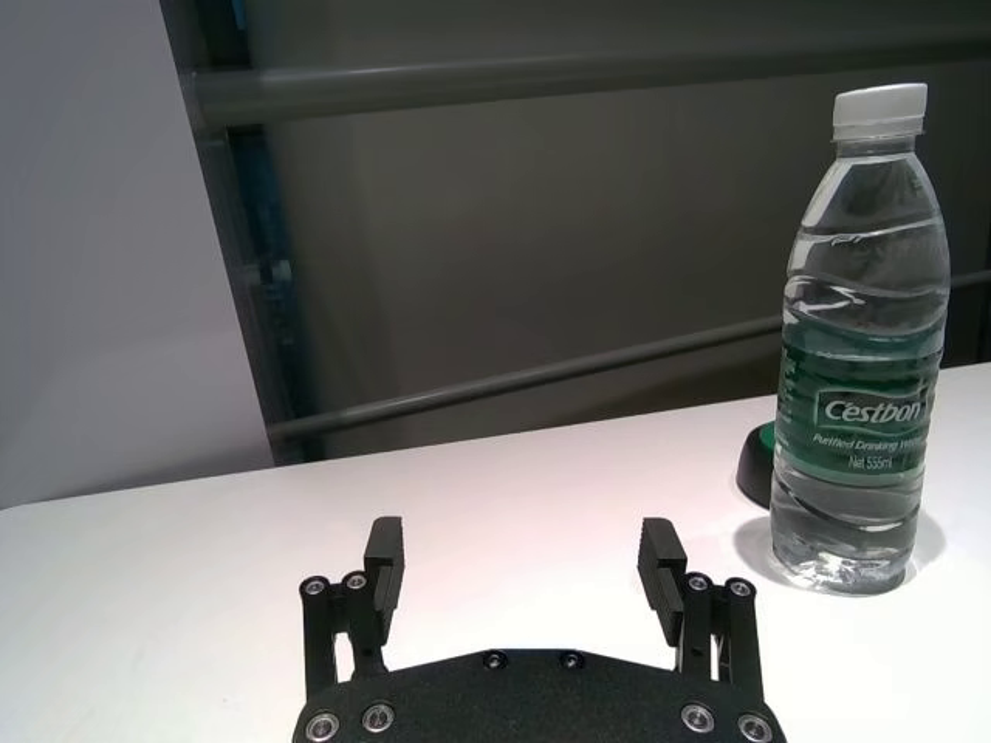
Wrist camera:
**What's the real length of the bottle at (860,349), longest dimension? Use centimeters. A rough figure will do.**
23

